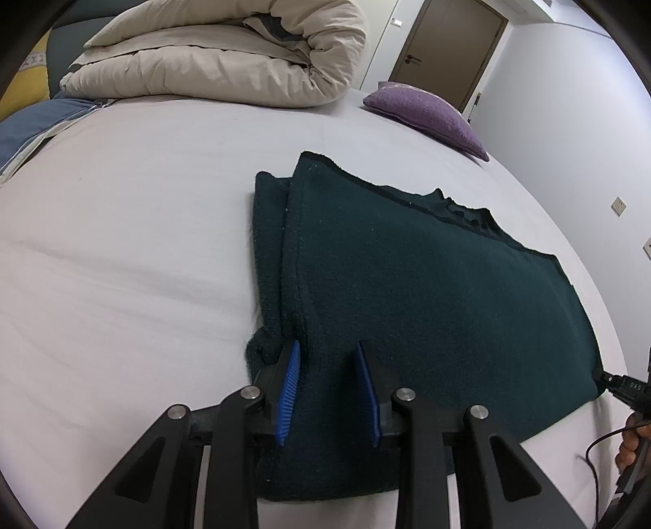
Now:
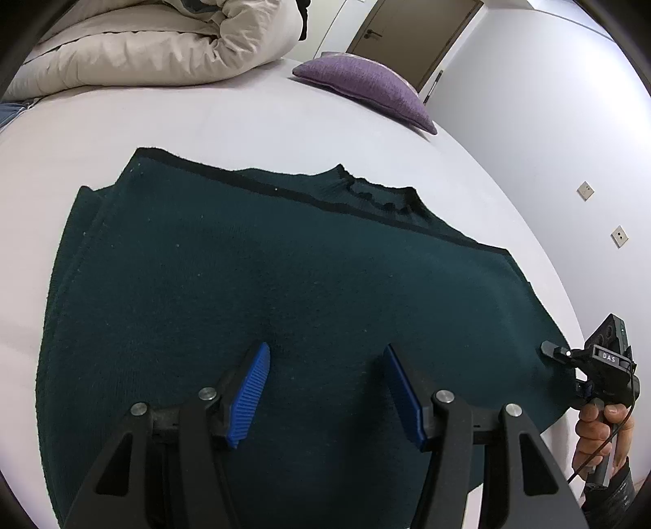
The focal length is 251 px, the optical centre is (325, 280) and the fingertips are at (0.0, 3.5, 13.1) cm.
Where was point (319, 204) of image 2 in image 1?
[437, 217]
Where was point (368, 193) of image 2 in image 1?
[461, 211]
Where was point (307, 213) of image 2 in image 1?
[433, 221]
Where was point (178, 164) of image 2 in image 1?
[341, 173]
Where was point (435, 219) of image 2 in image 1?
[503, 234]
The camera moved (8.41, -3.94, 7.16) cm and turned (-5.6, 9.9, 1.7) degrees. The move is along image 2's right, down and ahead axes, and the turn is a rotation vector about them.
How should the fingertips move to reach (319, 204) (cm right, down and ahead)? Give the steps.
Match in image 1: (437, 217)
Lens distortion: too large to triangulate
Depth by eye ≈ 19.8 cm
Right of the camera = (x - centre x) × depth / focal length = (319 - 325) × 19.8 / 251 = -0.5 cm
Down from the camera = (y - centre y) × depth / focal length = (204 - 280) × 19.8 / 251 = -6.0 cm
From the fingertips = (right, down, depth) - fingertips = (-0.5, -6.0, 19.8) - (0.0, 3.5, 13.1) = (-0.5, -9.5, 6.7) cm
If I closed now, would that point be between the fingertips? no
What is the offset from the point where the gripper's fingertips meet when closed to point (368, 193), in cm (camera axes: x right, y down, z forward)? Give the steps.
Match in image 1: (461, 211)
Lens distortion: too large to triangulate
Depth by eye ≈ 23.8 cm
Right of the camera ≈ 4.3 cm
Down from the camera ≈ -8.7 cm
From the fingertips = (right, down, depth) - fingertips = (4.3, -8.7, 23.8) - (0.0, 3.5, 13.1) = (4.3, -12.2, 10.7) cm
If I closed now, would that point be between the fingertips? no
